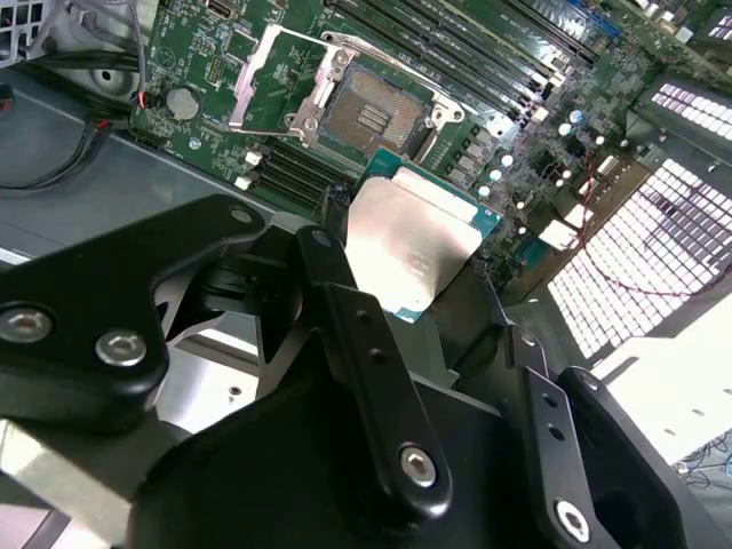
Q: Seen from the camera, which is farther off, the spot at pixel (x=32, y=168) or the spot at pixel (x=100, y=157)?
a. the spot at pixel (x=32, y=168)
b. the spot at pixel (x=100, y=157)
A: b
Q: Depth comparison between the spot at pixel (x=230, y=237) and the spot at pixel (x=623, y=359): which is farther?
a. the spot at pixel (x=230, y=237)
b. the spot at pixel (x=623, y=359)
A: b
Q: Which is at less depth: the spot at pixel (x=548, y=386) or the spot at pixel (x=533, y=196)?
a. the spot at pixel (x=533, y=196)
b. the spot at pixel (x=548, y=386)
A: b
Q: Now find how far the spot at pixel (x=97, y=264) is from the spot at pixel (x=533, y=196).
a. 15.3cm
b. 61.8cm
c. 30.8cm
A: c
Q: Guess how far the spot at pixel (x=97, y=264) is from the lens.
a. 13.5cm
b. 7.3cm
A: b
